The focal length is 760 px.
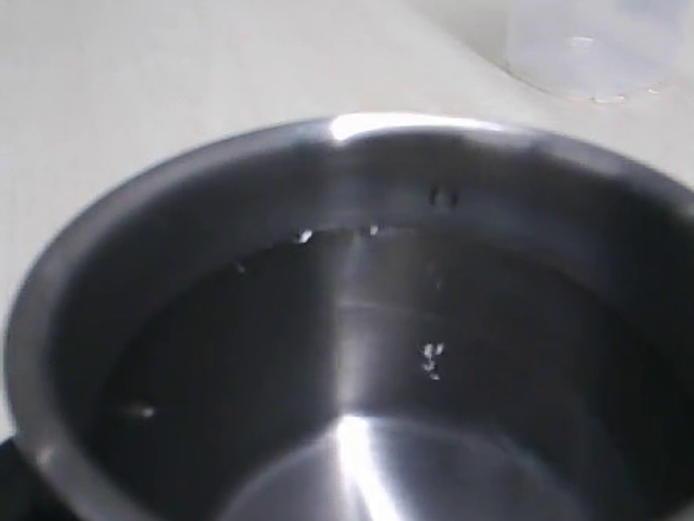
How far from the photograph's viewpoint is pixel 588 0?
11.95 inches

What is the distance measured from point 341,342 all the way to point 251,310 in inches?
0.61

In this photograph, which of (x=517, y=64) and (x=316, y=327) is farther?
(x=517, y=64)

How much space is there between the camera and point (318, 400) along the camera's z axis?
0.384 ft

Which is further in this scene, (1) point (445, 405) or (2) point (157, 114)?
(2) point (157, 114)

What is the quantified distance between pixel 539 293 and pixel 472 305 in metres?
0.01

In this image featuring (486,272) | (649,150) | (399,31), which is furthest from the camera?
(399,31)

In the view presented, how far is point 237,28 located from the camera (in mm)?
389

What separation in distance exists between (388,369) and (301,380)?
14mm

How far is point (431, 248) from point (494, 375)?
2.1cm

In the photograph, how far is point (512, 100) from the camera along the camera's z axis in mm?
326

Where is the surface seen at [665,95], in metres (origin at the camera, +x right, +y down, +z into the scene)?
(0.140, -0.073, 0.334)

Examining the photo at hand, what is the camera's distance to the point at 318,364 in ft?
0.38

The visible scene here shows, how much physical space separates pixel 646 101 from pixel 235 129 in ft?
0.58

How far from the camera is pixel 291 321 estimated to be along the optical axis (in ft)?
0.37

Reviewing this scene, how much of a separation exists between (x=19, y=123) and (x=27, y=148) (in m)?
0.02

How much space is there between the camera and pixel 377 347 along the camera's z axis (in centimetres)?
11.8

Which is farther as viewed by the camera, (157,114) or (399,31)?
(399,31)

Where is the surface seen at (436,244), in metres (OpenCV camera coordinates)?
(0.013, -0.002, 0.114)

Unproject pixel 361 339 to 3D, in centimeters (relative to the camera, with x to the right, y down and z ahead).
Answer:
(0.2, 1.2, 11.7)

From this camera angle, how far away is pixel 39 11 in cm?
39.9

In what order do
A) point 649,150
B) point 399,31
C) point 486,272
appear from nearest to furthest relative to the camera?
1. point 486,272
2. point 649,150
3. point 399,31

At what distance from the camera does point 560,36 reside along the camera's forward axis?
1.038ft
